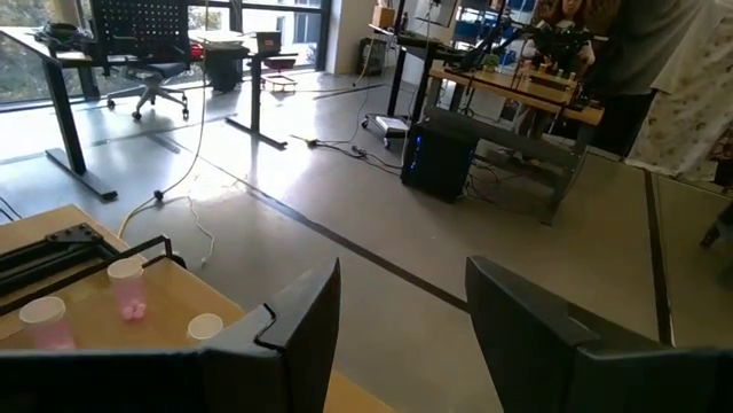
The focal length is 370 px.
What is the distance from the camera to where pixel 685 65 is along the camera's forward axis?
3.80m

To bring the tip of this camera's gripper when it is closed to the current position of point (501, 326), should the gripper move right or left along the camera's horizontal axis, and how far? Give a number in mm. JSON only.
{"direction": "right", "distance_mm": 18}

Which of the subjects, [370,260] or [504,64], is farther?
[504,64]

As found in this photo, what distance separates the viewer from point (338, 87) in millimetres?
4824

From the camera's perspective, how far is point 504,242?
2459 mm

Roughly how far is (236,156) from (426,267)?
1.68 metres

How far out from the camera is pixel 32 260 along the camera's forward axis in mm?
576

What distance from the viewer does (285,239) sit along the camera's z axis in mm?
2085

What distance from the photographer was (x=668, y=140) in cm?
412.3

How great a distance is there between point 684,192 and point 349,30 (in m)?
4.53

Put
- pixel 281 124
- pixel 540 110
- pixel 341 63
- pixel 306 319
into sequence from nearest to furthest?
pixel 306 319 < pixel 540 110 < pixel 281 124 < pixel 341 63

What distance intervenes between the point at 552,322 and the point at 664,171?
5395 millimetres

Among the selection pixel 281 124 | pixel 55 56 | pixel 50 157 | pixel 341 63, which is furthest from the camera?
pixel 341 63

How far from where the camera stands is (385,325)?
1.68 m

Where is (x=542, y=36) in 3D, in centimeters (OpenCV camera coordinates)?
(122.0, -123.7, 267.4)

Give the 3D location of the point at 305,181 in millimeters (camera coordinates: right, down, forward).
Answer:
(-493, -178, 2663)

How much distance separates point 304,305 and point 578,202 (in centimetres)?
363.6

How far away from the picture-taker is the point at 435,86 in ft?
10.26

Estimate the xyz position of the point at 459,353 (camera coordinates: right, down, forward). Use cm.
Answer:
(37.6, 64.6, 162.5)

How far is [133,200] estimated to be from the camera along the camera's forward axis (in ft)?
7.05

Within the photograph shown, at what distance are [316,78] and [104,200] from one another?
137.83 inches

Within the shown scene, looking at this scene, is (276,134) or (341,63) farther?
(341,63)

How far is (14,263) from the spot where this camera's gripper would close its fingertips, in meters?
0.73

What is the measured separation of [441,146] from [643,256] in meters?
1.66

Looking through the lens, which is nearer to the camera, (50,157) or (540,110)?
(50,157)

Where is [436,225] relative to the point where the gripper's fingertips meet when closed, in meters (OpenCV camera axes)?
(0.409, 0.106, 2.377)

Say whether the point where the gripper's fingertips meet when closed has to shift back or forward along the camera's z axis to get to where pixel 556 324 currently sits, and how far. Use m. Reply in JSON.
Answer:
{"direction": "back", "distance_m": 0.043}
